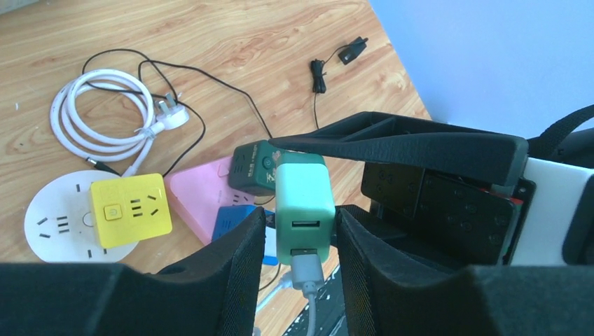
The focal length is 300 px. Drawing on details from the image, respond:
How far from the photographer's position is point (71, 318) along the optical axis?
31mm

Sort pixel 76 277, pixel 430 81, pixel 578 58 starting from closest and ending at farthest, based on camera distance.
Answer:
pixel 76 277 → pixel 578 58 → pixel 430 81

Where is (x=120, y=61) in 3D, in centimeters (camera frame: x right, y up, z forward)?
(-22.4, 13.4, 36.7)

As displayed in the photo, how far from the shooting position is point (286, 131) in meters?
0.494

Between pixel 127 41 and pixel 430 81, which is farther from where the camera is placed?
pixel 430 81

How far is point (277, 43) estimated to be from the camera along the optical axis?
51.7cm

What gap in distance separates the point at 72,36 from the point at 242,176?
0.252m

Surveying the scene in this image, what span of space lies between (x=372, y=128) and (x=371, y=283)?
0.419ft

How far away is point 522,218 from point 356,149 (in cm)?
8.5

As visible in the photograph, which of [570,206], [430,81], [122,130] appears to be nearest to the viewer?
[570,206]

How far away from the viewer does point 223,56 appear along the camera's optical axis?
0.452m

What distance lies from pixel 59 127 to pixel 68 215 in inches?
3.87

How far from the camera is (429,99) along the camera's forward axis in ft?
2.599

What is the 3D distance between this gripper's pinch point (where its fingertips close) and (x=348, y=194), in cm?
40.9

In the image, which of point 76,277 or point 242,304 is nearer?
point 76,277

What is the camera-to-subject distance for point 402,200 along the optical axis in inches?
7.53

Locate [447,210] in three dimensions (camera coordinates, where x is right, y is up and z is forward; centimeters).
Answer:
(8.0, -2.2, 16.6)

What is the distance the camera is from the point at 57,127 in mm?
314

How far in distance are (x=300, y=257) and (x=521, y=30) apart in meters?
0.711

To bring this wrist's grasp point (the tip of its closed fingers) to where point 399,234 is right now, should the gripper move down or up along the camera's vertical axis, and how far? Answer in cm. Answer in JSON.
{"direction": "down", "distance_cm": 2.1}

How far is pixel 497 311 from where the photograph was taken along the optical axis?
31 mm

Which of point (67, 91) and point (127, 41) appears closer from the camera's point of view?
point (67, 91)

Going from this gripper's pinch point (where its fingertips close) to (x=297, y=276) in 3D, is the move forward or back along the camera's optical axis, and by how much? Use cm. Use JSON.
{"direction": "back", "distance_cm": 2.2}

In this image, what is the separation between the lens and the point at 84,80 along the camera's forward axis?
32.7 centimetres

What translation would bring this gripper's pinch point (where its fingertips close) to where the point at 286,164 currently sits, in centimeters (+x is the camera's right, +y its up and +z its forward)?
(-0.7, 2.2, 0.1)

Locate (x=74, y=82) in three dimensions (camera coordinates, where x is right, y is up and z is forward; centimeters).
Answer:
(-24.6, 9.5, 32.2)

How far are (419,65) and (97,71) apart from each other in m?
0.690
